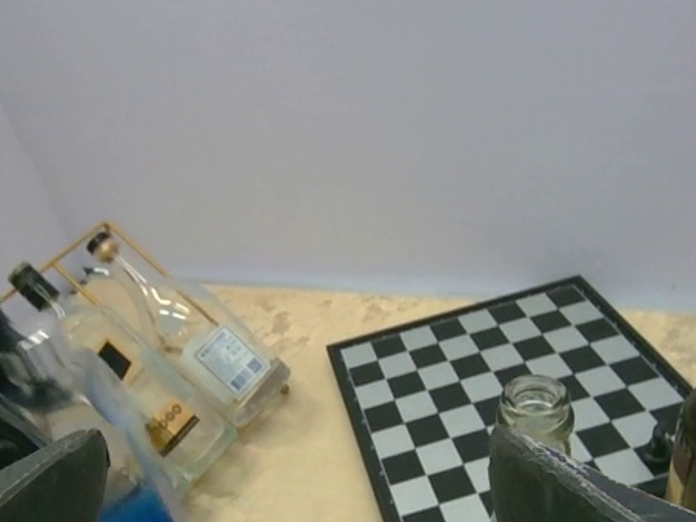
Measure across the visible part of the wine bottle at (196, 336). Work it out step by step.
Actual span ≈ 25.8 cm
Edges: (89, 241), (270, 401)
Span in pixels = √((270 - 89)² + (401 - 241)²) = 242 px
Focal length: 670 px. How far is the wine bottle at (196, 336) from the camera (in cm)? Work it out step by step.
Depth = focal length × actual span / span in pixels = 670 × 25.8 / 242 = 71.4 cm
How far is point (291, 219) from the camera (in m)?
0.915
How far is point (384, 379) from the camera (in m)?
0.732
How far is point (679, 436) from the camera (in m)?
0.407
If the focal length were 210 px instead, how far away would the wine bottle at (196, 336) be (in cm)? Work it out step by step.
Depth = focal length × actual span / span in pixels = 210 × 25.8 / 242 = 22.4 cm
